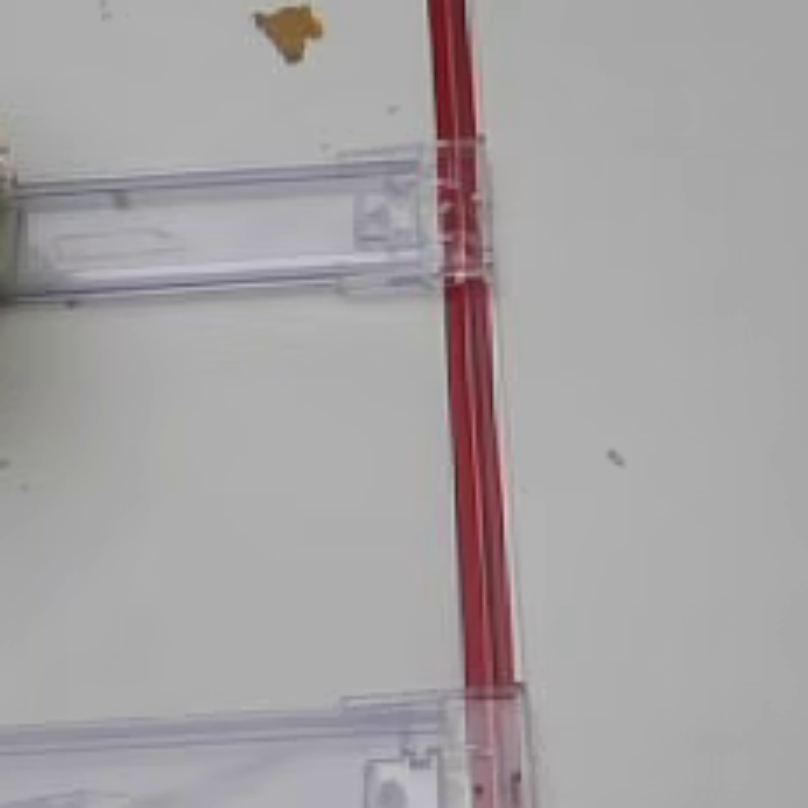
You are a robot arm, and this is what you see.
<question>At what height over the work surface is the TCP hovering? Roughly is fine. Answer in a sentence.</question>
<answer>To bring its tips level with the work surface, the hand must descend 22 cm.</answer>
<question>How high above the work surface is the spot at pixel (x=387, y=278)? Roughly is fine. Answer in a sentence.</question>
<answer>Measured up from the work surface, the spot at pixel (x=387, y=278) is at 0 cm.</answer>
